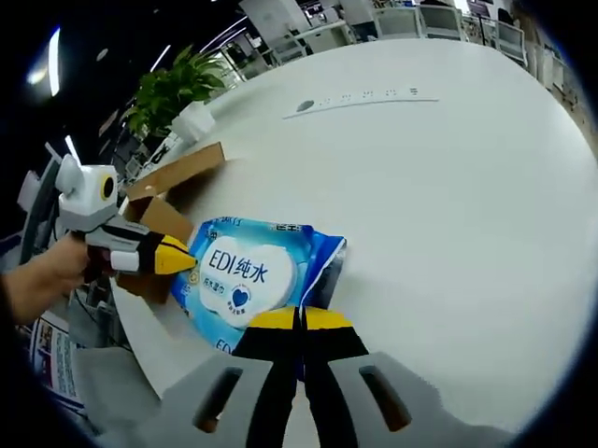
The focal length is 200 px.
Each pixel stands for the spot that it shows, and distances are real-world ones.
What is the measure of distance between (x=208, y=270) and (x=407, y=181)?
0.22 meters

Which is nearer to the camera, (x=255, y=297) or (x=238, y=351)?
(x=238, y=351)

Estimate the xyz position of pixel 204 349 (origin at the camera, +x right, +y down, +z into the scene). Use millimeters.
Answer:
(-114, 153, 175)

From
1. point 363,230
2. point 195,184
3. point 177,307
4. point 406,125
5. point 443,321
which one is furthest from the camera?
point 195,184

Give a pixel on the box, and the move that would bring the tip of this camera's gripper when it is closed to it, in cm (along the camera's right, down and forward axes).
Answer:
[187, 168], offset (-19.7, -14.1, 15.1)

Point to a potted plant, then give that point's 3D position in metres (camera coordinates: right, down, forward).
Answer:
(177, 89), at (-0.384, -0.413, 0.424)

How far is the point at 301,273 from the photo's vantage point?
13.6 cm

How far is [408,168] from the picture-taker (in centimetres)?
17.9

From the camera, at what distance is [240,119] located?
0.48 meters

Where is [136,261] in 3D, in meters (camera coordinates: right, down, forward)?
(-0.162, 0.041, 0.142)

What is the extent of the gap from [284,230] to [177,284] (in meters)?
0.15

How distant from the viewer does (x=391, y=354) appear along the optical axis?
0.356 feet

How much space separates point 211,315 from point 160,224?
0.611 ft

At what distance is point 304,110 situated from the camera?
1.116 ft

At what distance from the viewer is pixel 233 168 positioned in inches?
13.41

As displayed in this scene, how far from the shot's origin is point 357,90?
1.008 feet

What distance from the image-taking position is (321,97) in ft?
1.13

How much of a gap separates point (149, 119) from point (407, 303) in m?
0.80

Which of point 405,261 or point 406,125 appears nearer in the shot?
point 405,261
